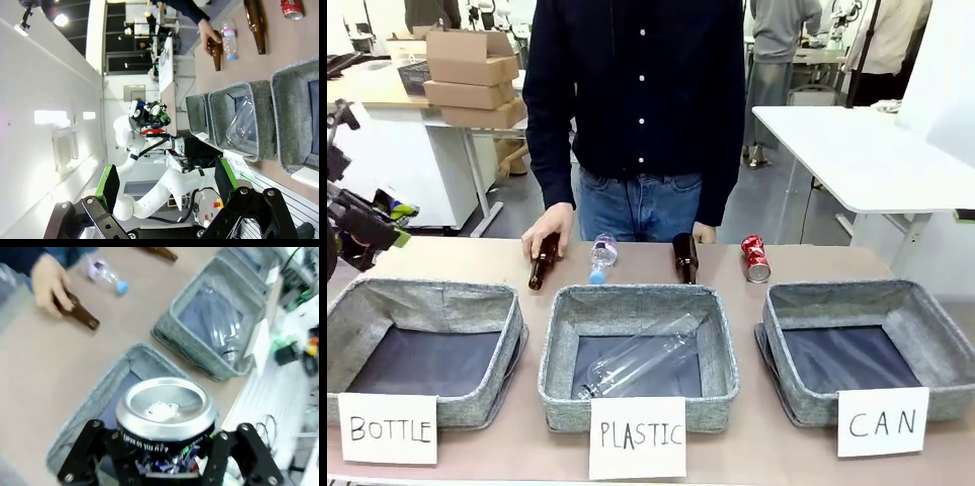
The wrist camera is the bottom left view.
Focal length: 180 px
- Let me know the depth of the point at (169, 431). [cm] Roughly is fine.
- 10 centimetres
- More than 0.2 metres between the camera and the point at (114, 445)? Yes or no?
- no
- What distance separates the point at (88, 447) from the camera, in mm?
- 95 millimetres
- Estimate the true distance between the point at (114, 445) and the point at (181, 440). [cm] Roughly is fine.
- 4 centimetres
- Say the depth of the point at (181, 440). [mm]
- 100 millimetres
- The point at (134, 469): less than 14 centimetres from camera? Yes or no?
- yes
